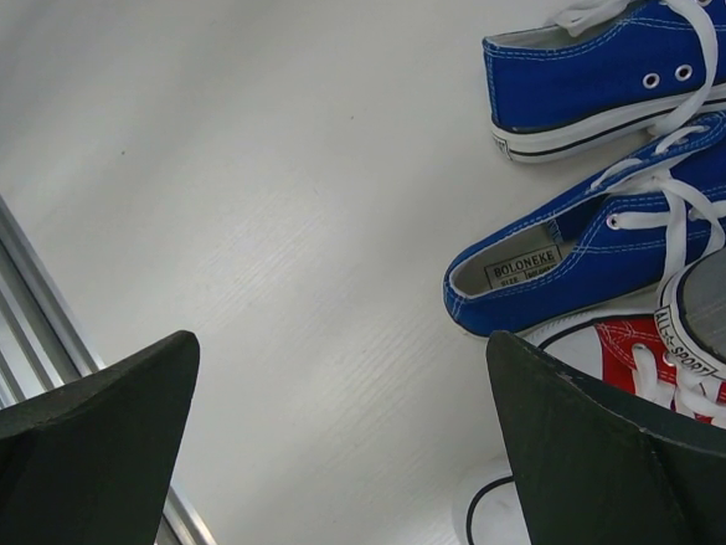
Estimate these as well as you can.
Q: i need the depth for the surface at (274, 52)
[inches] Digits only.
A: 17.1
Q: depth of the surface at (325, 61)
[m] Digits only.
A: 0.419
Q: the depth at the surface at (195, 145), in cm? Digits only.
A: 43.5
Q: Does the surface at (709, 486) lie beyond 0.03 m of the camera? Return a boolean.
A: true
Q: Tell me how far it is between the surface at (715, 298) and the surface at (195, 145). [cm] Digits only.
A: 39.8
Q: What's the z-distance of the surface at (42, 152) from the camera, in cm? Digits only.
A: 48.3
